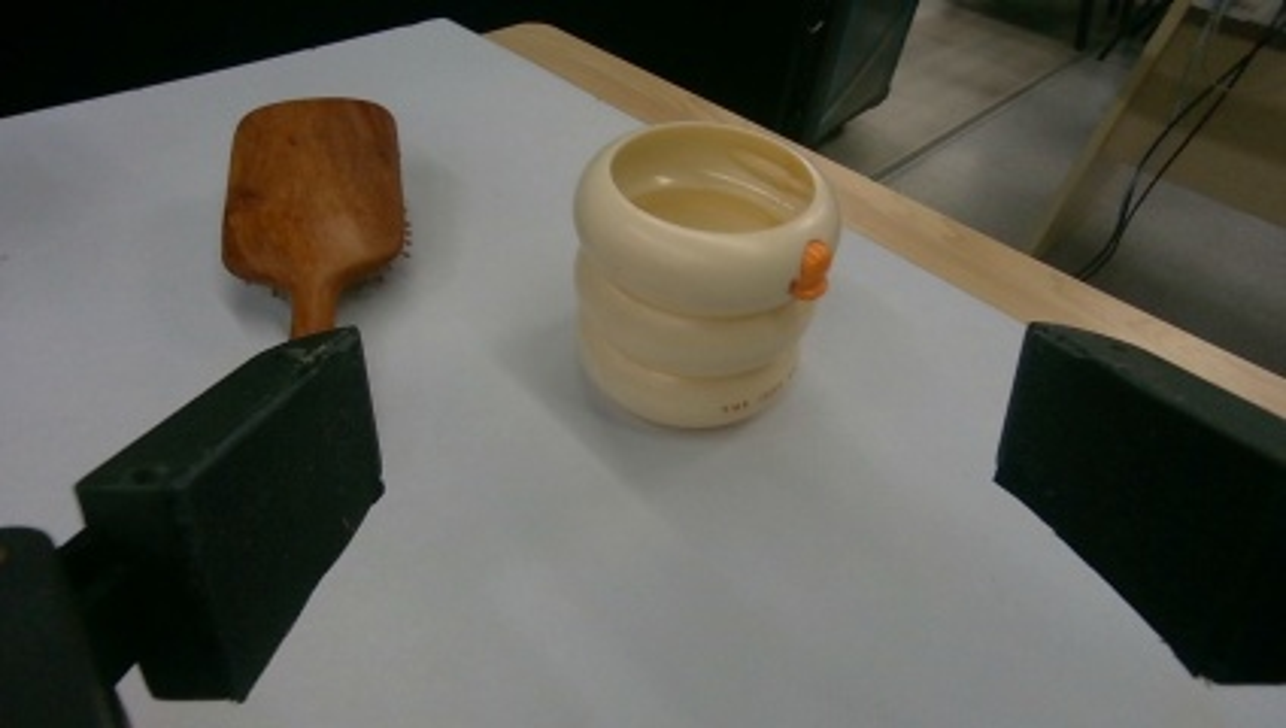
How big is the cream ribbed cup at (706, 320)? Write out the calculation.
Real size ≈ 12.8 cm
Edge pixels: (706, 125), (706, 429)
Size in the image = 429 − 125 = 304 px
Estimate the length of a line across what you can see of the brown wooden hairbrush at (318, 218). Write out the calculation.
Real size ≈ 8.3 cm
Edge pixels: (222, 218), (404, 218)
Size in the image = 404 − 222 = 182 px
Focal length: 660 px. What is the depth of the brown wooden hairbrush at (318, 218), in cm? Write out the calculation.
Depth = focal length × real size ÷ size in the image = 660 × 8.3 ÷ 182 = 30.1 cm
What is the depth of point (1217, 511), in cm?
6.5
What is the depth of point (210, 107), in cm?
44.7
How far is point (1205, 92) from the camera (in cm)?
110.1
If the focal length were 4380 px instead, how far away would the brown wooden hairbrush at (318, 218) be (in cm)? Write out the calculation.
Depth = focal length × real size ÷ size in the image = 4380 × 8.3 ÷ 182 = 199.7 cm
